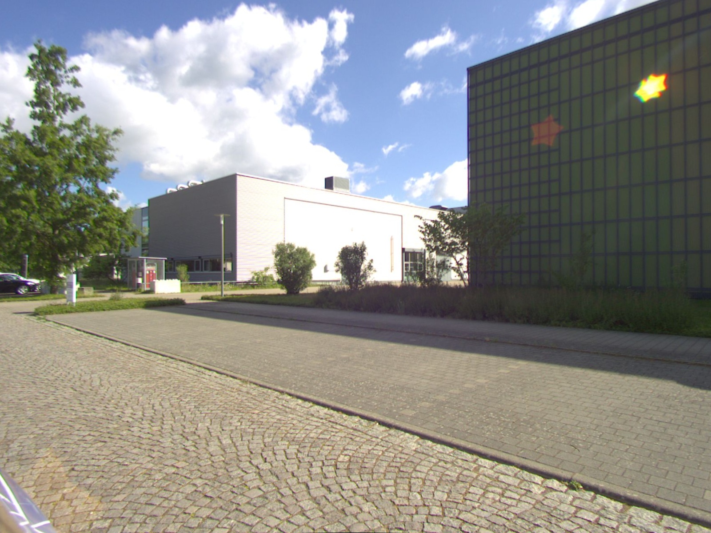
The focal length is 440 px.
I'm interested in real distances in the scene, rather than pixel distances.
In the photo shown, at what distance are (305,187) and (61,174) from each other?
19.4 meters

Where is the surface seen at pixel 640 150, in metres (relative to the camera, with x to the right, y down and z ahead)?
(10.00, -3.96, 15.54)

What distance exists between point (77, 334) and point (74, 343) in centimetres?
178

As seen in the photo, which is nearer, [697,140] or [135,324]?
[135,324]

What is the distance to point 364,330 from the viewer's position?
992 centimetres

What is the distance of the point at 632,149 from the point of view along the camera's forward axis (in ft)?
51.4

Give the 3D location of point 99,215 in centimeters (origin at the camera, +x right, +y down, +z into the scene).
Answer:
(-1500, -292, 2595)

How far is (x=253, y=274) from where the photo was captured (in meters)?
33.7

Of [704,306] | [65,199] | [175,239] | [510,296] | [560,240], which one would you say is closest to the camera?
[704,306]

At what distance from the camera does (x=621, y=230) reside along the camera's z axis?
15876mm

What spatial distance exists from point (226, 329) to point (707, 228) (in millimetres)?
15050

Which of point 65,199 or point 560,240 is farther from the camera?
point 65,199

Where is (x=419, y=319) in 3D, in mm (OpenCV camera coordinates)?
(1721, 1367, 11859)

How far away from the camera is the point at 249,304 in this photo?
1830 cm

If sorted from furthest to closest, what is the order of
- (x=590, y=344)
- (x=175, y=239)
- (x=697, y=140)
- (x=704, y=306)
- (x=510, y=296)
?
(x=175, y=239), (x=697, y=140), (x=510, y=296), (x=704, y=306), (x=590, y=344)

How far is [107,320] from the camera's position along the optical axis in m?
13.0

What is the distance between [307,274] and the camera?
23.6 meters

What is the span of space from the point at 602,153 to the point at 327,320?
12.1 m

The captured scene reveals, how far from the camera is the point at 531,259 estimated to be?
59.2ft

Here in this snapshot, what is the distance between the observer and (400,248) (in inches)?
1915

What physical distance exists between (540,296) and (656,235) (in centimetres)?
694

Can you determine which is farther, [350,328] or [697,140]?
[697,140]

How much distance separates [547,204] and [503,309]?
7847 millimetres
